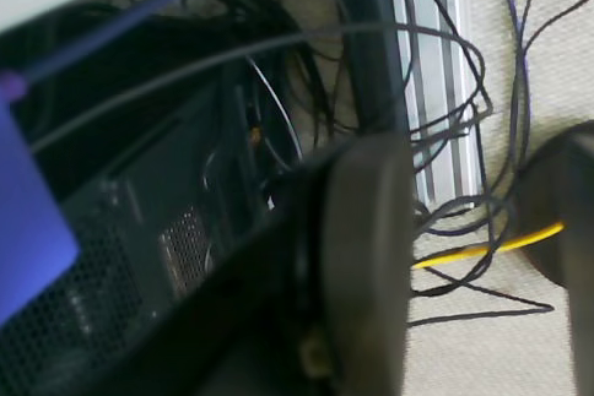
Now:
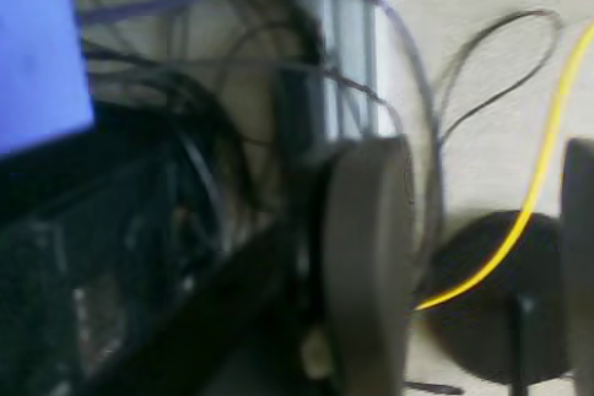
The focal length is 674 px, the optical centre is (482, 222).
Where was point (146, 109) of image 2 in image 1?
[206, 23]
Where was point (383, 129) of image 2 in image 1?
[456, 42]
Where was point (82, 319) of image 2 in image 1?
[170, 259]
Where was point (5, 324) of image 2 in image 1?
[91, 285]
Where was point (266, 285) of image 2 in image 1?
on the gripper
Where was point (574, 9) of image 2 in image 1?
out of view
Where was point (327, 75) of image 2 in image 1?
out of view
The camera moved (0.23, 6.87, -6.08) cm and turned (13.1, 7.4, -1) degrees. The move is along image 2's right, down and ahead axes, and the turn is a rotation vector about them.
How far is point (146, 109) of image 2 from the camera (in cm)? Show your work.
Same point in image 1: (206, 23)
Lens distortion: small
With the camera's turn undone = (206, 23) rotated by (-13.1, -7.4, 1) degrees = (115, 170)
Disparity in y = 170 - 109 = 61 px
Pixels from centre = 170 - 222 = -52 px
Depth = (focal length * move down - pixels from centre * move ahead) / disparity = (674 * 6.87 - (-52) * (-6.08)) / 61 = (4630.38 - 316.16) / 61 = 4314.22 / 61 = 70.7 cm
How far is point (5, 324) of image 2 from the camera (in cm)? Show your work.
Same point in image 1: (91, 285)
Lens distortion: small
With the camera's turn undone = (91, 285) rotated by (-13.1, -7.4, 1) degrees = (-63, 452)
Disparity in y = 452 - 324 = 128 px
Pixels from centre = 452 - 222 = 230 px
Depth = (focal length * move down - pixels from centre * move ahead) / disparity = (674 * 6.87 - 230 * (-6.08)) / 128 = (4630.38 - (-1398.4)) / 128 = 6028.78 / 128 = 47.1 cm
